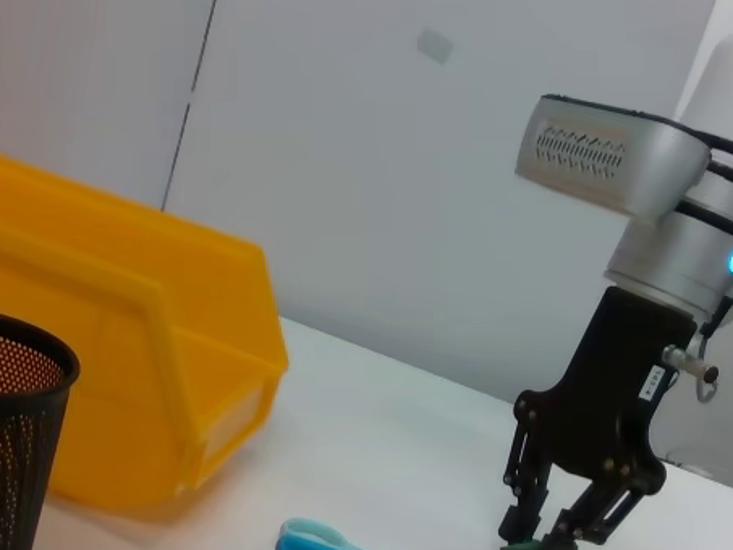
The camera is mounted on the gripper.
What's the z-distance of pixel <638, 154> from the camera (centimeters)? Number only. 47.4
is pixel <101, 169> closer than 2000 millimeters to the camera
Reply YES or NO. YES
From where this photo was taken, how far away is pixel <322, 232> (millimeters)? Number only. 879
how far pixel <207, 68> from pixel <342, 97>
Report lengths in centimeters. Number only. 12.3
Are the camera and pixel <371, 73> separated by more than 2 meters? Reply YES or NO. NO
